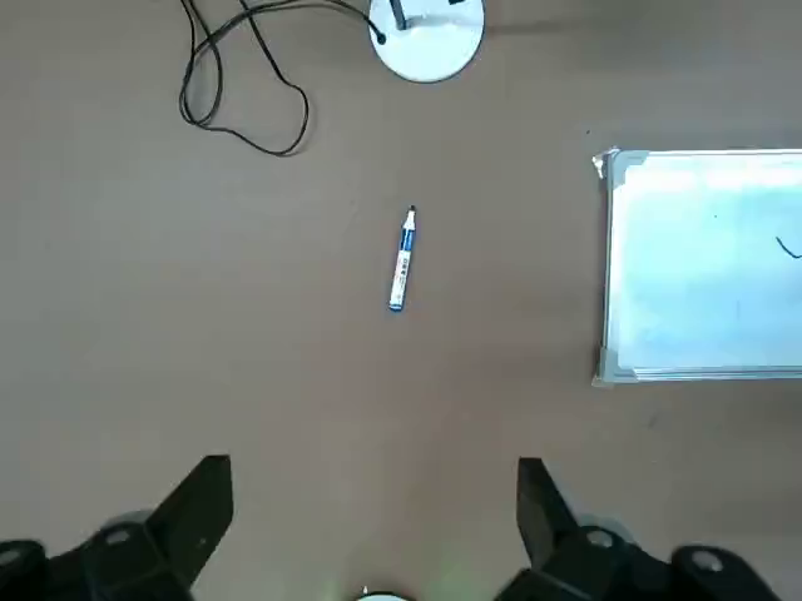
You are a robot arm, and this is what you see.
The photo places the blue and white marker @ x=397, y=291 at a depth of 62.7 cm.
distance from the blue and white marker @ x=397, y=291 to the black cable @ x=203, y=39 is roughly 39.6 cm
